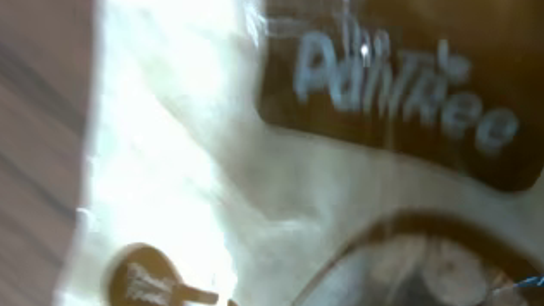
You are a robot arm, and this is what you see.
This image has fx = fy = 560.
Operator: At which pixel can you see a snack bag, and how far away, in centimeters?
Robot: [400, 184], 11.4 centimeters
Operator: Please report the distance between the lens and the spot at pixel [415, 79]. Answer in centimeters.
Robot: 11.6 centimeters
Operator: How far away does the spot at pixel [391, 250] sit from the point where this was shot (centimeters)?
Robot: 10.8 centimeters
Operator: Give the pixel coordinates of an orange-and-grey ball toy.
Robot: I can't spot any orange-and-grey ball toy.
